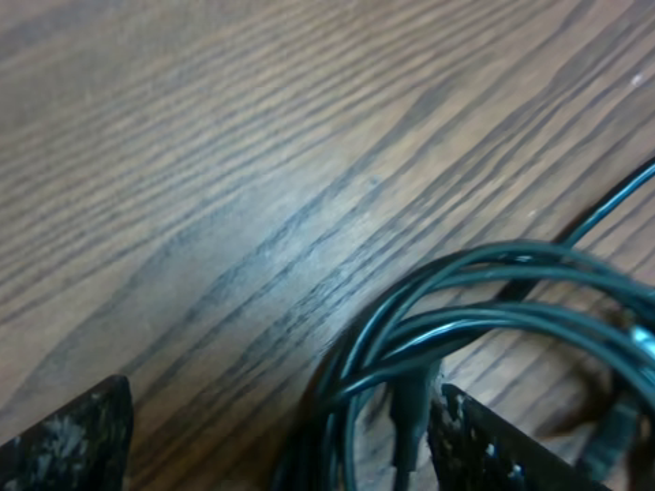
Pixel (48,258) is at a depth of 12.5 centimetres.
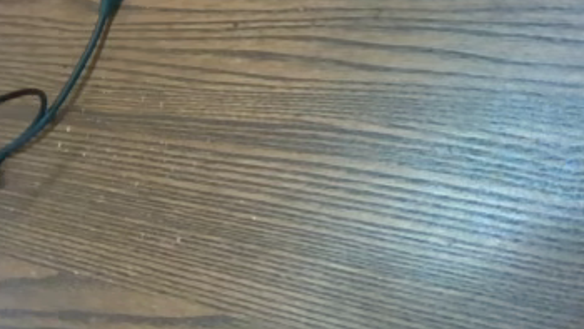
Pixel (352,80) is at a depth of 23.8 centimetres.
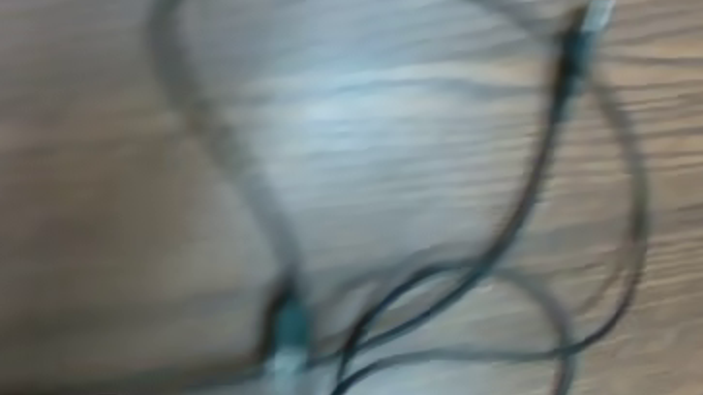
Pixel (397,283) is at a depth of 25.0 centimetres.
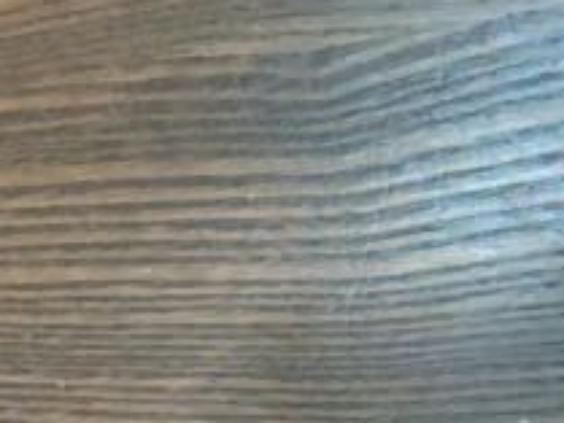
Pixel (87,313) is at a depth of 18.4 centimetres.
